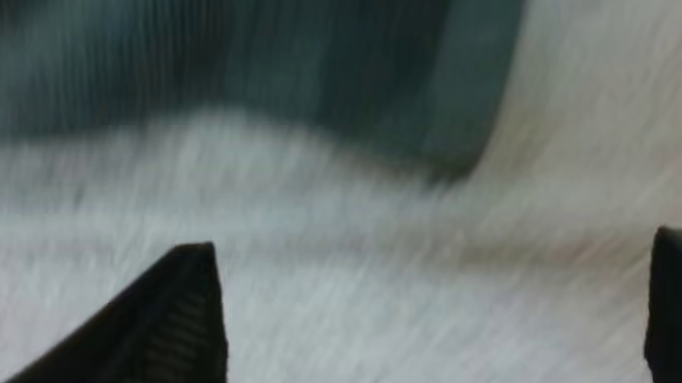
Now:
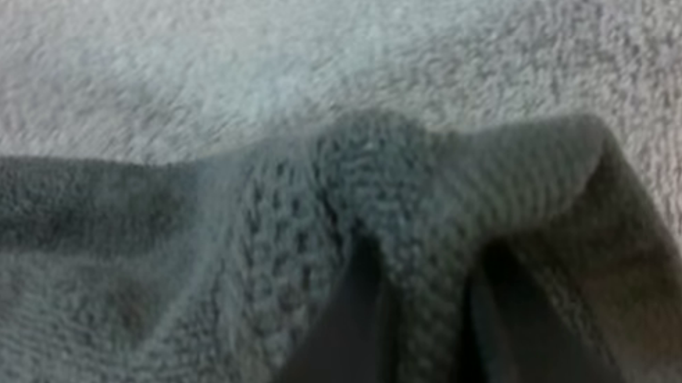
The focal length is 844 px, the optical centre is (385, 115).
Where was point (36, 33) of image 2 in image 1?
out of view
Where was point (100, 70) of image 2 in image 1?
out of view
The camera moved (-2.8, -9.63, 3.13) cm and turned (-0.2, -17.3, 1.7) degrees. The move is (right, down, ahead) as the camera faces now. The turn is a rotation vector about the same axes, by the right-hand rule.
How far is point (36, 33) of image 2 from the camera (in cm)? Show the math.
In image 1: out of view, so can't triangulate
Depth: about 27.9 cm
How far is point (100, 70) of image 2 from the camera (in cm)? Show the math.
In image 1: out of view, so can't triangulate
Depth: about 26.5 cm
